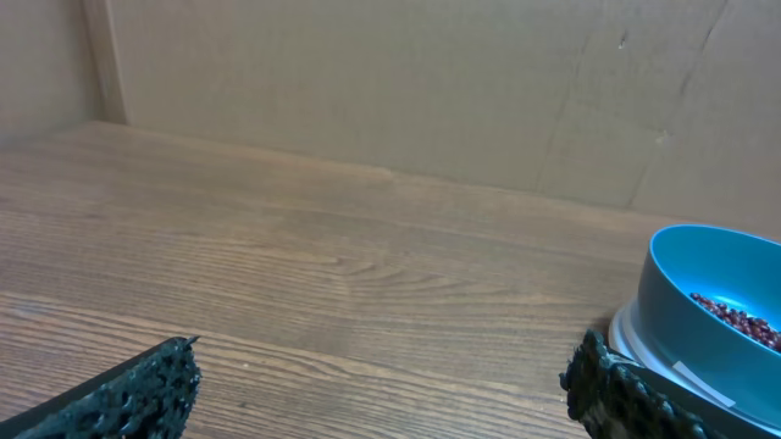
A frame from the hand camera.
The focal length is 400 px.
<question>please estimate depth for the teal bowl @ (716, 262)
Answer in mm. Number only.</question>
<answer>341</answer>
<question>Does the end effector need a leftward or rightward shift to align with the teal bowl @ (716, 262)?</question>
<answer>right</answer>
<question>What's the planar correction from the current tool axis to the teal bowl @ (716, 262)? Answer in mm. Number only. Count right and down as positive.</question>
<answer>[283, 111]</answer>
